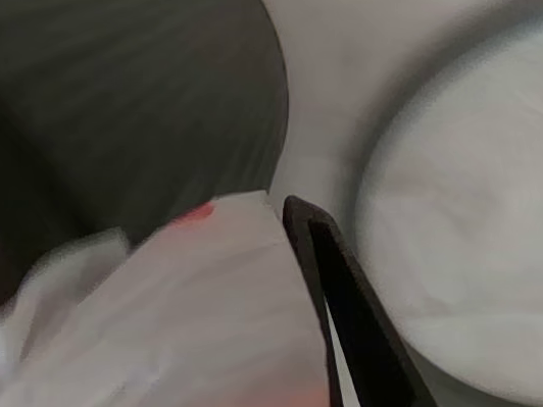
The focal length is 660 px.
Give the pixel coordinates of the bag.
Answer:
[101,404]

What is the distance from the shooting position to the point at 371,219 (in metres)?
0.33

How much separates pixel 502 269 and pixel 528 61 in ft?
0.34

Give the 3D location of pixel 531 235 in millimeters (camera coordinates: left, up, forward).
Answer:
(-125, -16, 320)

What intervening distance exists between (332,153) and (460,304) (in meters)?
0.11

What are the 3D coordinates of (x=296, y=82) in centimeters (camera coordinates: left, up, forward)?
(-1.1, 5.6, 30.7)

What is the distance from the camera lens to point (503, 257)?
1.076 ft

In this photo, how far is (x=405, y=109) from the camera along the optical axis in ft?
0.99

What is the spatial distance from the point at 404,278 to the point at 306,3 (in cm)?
14.7

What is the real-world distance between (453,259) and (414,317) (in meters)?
0.04

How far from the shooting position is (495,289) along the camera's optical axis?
13.24 inches

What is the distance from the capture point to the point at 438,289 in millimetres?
342

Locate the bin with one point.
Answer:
[60, 77]

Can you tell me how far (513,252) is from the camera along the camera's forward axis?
32.6 centimetres

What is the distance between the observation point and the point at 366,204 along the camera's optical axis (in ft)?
1.08

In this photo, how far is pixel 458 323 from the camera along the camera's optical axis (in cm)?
34.9
